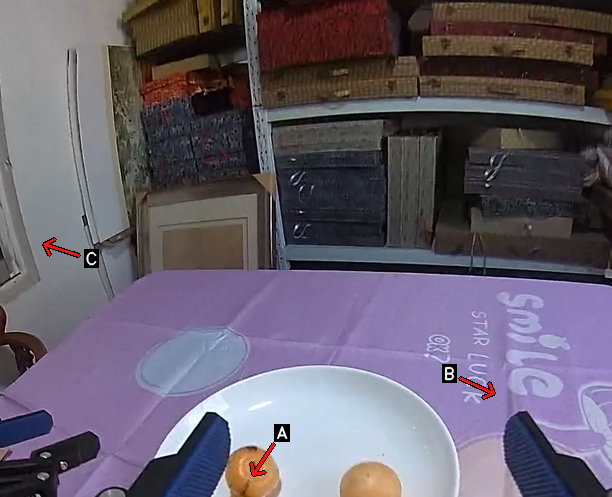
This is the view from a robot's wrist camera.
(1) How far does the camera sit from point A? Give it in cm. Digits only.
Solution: 27.6
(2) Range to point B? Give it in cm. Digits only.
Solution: 36.3
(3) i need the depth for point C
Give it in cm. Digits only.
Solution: 127.5
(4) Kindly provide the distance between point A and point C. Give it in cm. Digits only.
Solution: 139.6
